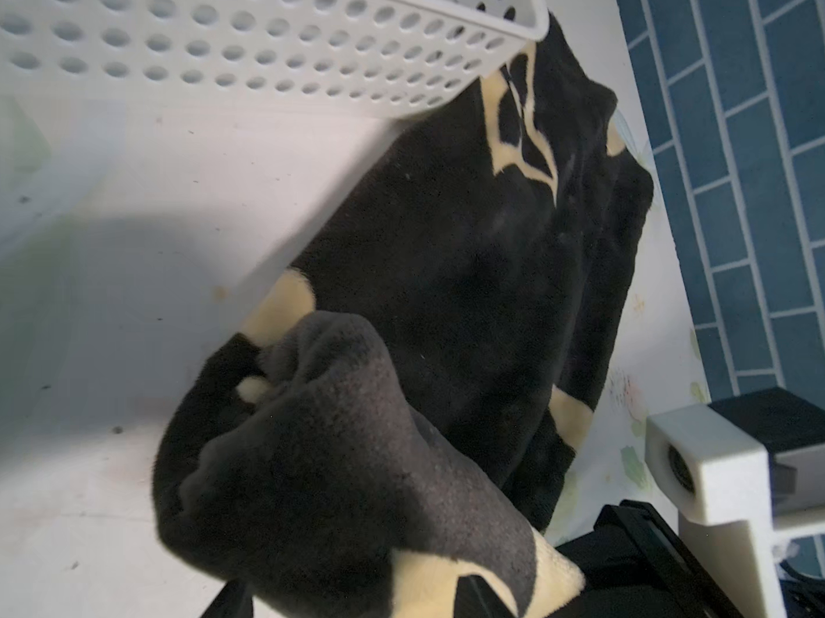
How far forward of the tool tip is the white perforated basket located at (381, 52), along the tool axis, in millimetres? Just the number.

149

